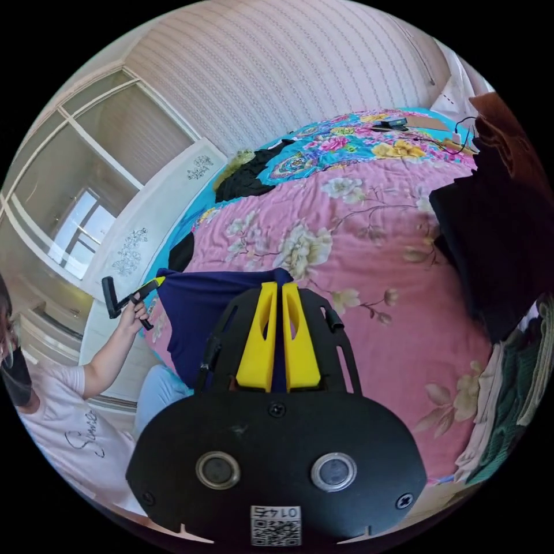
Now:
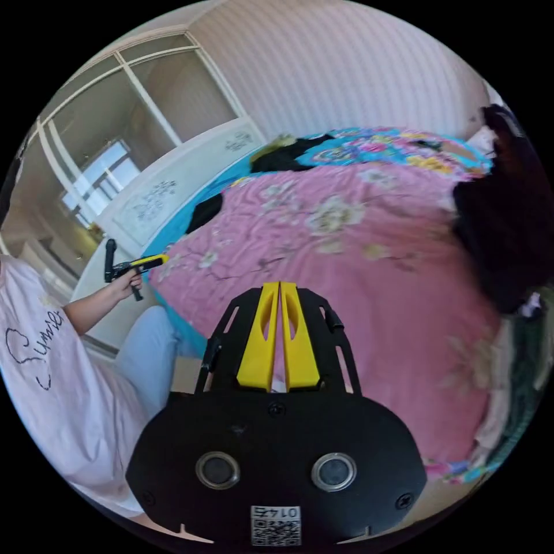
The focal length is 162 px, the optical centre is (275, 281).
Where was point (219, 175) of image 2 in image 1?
[188, 208]
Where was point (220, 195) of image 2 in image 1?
[191, 235]
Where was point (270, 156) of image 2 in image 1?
[232, 179]
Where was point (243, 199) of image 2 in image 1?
[211, 241]
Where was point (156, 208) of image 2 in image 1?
[134, 259]
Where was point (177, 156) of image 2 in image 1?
[142, 200]
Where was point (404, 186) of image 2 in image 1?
[373, 193]
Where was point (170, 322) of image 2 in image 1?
[175, 378]
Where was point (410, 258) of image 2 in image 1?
[387, 299]
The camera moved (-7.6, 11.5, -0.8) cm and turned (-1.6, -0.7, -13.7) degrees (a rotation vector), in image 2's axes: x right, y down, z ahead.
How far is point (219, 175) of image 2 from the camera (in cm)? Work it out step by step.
Match in image 1: (188, 208)
Lens distortion: too large to triangulate
Depth: about 126.1 cm
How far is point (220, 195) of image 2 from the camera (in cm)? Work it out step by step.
Match in image 1: (191, 235)
Lens distortion: too large to triangulate
Depth: about 87.8 cm
